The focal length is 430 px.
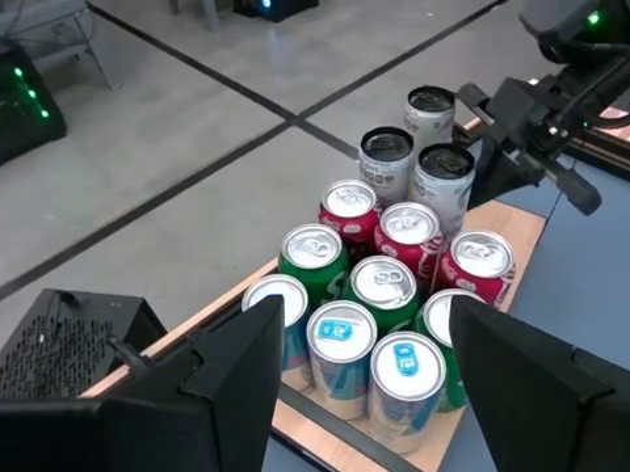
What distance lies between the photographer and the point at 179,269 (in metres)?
1.606

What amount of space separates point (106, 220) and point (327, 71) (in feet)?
4.762

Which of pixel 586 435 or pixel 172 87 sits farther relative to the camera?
pixel 172 87

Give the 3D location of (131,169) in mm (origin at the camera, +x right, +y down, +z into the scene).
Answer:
(-862, -312, 2026)

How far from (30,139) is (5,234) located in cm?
64.5

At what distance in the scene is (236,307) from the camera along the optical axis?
0.532m

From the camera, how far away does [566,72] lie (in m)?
0.378

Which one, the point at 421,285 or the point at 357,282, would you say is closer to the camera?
the point at 357,282

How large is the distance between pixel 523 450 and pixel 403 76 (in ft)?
8.257

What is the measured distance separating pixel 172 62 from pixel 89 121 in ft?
2.203

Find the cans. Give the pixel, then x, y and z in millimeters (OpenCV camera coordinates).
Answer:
[442,177], at (118, -54, 388)

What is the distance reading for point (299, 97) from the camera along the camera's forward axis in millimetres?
2290

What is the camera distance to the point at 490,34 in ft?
8.655

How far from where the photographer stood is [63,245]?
1.748 metres

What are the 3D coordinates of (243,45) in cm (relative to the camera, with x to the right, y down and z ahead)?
(-46.0, -123.3, 275.6)

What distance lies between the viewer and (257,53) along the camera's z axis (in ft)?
8.769

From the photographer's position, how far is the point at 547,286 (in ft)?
1.754

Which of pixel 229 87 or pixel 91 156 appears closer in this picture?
pixel 91 156
